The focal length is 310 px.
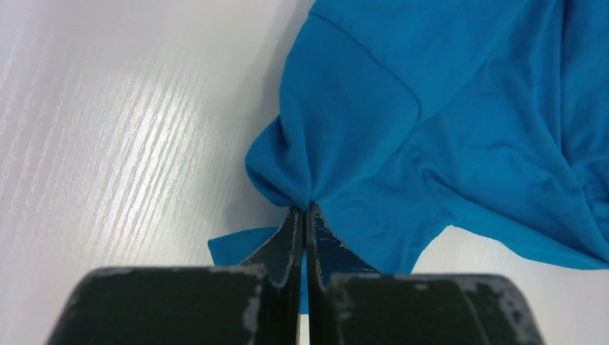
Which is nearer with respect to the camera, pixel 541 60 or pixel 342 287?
pixel 342 287

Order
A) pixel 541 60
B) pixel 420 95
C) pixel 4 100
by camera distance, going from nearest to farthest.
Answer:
pixel 4 100
pixel 420 95
pixel 541 60

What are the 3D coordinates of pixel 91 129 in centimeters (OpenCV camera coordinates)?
(-10.6, -2.1, 14.9)

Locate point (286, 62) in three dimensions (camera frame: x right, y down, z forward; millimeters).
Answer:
(-12, -59, 163)

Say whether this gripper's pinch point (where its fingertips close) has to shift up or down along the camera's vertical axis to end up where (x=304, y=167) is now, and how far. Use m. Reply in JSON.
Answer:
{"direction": "up", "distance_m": 0.021}

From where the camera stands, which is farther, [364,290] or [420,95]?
[420,95]

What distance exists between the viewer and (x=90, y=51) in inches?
5.64

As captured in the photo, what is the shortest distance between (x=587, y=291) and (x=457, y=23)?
0.877 feet

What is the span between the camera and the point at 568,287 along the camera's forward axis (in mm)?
267

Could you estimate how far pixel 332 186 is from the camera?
170 mm

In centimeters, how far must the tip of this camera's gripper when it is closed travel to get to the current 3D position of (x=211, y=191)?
5.6

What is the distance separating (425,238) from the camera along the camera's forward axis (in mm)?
209

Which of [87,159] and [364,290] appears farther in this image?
[87,159]

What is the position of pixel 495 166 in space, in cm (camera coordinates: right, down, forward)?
(12.9, -0.5, 21.3)

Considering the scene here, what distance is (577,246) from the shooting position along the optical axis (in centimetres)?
23.6

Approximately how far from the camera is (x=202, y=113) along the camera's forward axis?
0.530 feet

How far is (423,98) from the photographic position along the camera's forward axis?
0.606ft

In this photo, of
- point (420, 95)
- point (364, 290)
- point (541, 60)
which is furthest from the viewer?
point (541, 60)

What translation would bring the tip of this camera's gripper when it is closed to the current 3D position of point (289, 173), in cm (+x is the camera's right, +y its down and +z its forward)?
(-0.8, -1.8, 0.5)

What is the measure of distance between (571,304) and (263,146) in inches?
12.11

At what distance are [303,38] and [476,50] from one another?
11.0 cm

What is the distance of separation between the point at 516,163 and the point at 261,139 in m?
0.181

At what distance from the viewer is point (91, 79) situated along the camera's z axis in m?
0.145

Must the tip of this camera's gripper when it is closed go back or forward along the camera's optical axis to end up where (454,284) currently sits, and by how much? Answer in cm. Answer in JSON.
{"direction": "back", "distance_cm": 11.7}

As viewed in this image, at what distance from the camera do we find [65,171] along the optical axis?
5.88 inches

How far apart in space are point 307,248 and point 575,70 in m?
0.246
